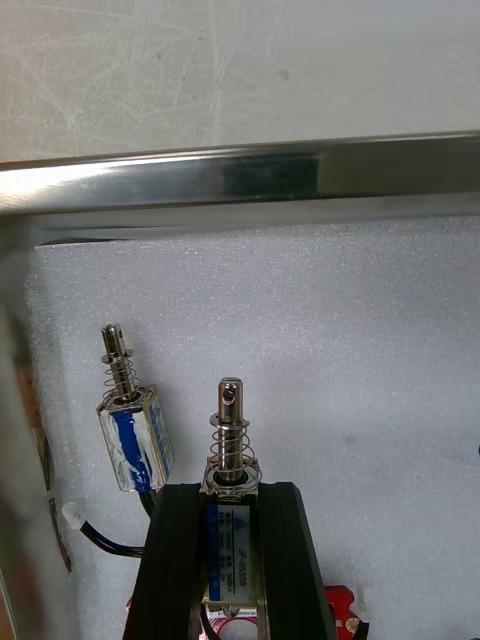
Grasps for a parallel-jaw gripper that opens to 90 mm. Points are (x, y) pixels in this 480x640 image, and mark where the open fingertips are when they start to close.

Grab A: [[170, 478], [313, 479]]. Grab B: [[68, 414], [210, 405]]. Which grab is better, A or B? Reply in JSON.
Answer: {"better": "B", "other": "finger_hits_object"}

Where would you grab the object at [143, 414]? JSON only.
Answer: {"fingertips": [[80, 409], [190, 392]]}

